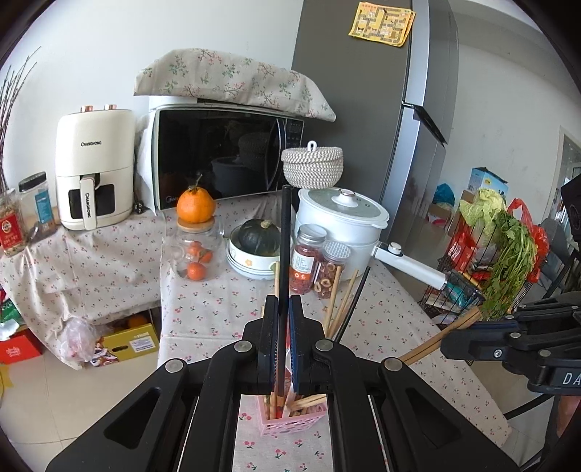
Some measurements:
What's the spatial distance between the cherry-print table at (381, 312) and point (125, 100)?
Roughly 38.0 inches
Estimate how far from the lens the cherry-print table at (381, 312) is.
Roughly 18.7 inches
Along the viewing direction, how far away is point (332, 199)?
Roughly 21.3 inches
